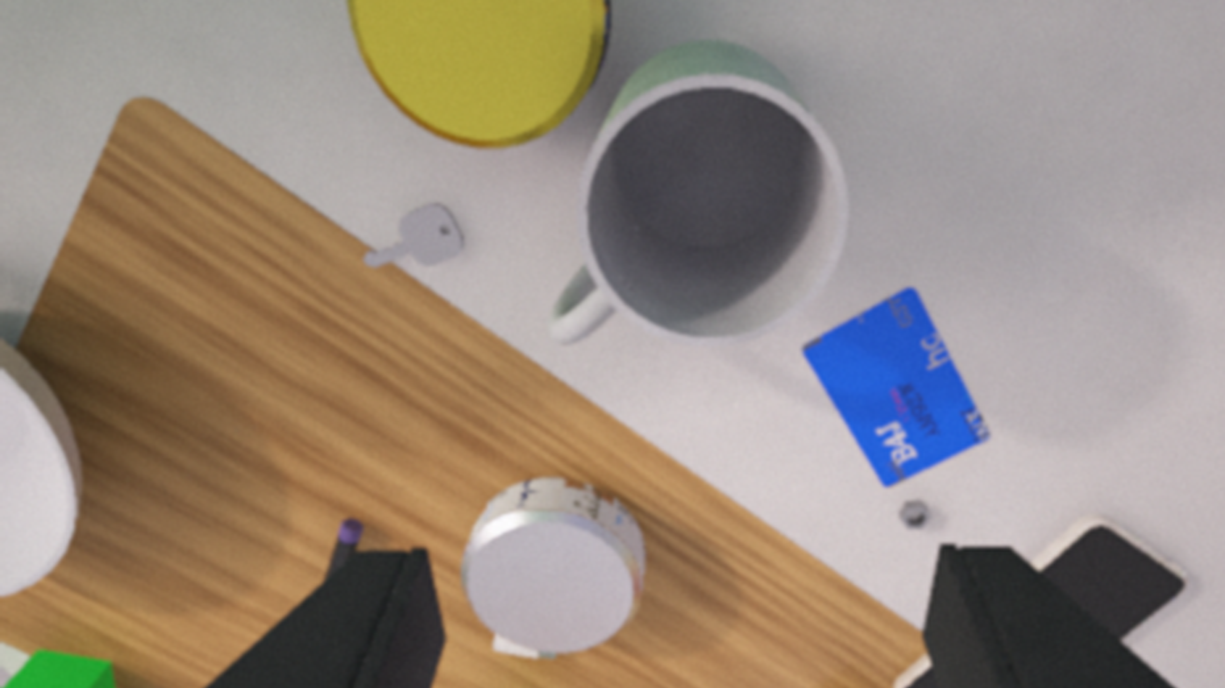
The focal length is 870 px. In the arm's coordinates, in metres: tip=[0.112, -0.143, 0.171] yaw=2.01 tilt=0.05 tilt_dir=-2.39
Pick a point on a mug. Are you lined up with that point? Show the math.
Mug: at (704, 204)
Spot straight below the gripper: (688, 166)
Error right in the picture: about 0.006 m
Error up in the picture: about -0.014 m
Picture right, in the arm's axes = (cos(yaw), sin(yaw)) = (cos(2.01), sin(2.01)) = (-0.425, 0.905)
Picture up, in the arm's axes = (-sin(yaw), cos(yaw)) = (-0.905, -0.425)
Move = error right * picture right + error up * picture up = 0.006 * (-0.425, 0.905) + (-0.014) * (-0.905, -0.425) = (0.010, 0.011) m
Goal = tip + move = (0.112, -0.143) + (0.010, 0.011) = (0.122, -0.132) m
Length of the move = sqrt(0.010^2 + 0.011^2) = 0.015 m
Lined up (within 0.02 m)? 0.015 < 0.02, so yes
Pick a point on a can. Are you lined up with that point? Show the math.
Can: at (480, 38)
Spot straight below the gripper: (688, 166)
Error right in the picture: about -0.069 m
Error up in the picture: about 0.049 m
Picture right, in the arm's axes = (cos(yaw), sin(yaw)) = (cos(2.01), sin(2.01)) = (-0.425, 0.905)
Picture up, in the arm's axes = (-sin(yaw), cos(yaw)) = (-0.905, -0.425)
Move = error right * picture right + error up * picture up = -0.069 * (-0.425, 0.905) + 0.049 * (-0.905, -0.425) = (-0.015, -0.083) m
Goal = tip + move = (0.112, -0.143) + (-0.015, -0.083) = (0.097, -0.226) m
Length of the move = sqrt((-0.015)^2 + (-0.083)^2) = 0.084 m
Lined up (within 0.02 m)? 0.084 >= 0.02, so no
